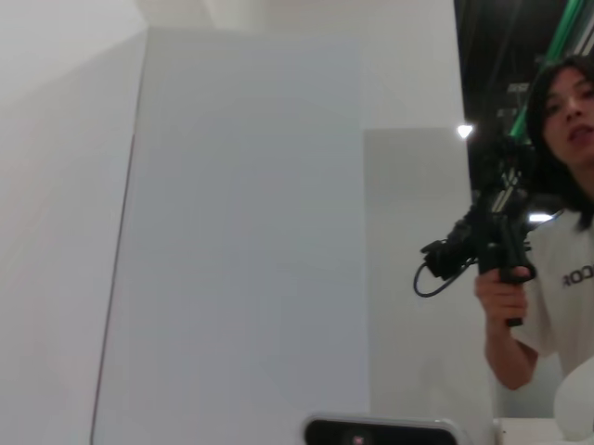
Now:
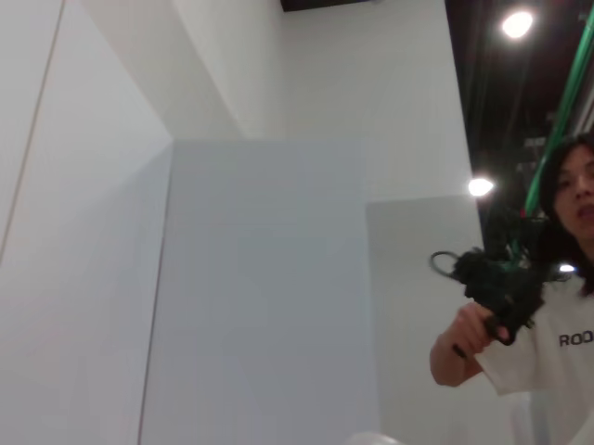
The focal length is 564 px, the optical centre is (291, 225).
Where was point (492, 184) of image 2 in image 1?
[472, 129]
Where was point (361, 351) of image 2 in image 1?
[352, 267]
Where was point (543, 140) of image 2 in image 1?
[527, 86]
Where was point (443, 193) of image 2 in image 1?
[432, 123]
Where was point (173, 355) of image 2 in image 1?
[143, 263]
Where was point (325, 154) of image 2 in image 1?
[321, 52]
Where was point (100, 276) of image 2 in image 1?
[60, 164]
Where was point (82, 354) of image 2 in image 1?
[37, 249]
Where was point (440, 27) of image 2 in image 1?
out of view
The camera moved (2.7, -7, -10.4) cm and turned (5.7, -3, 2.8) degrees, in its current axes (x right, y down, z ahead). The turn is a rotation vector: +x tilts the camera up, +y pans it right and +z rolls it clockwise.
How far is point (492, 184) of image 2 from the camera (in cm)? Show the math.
In image 1: (472, 129)
Lens distortion: small
Without the rotation = (472, 129) rotated by (-5.7, 3, -2.8) degrees = (499, 175)
Shift in y = 175 - 184 = -9 px, too small to triangulate
Depth ~ 527.4 cm
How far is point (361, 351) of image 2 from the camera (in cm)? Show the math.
In image 1: (352, 267)
Lens distortion: small
Without the rotation = (352, 267) rotated by (-5.7, 3, -2.8) degrees = (386, 321)
Shift in y = 321 - 351 = -30 px
Pixels from centre = 321 - 225 = 96 px
Depth = (focal length * move down - pixels from centre * move ahead) / shift = (564 * (-7) - 96 * (-10.4)) / (-30) = (-3948 - (-998.4)) / (-30) = -2949.6 / (-30) = 98.3 cm
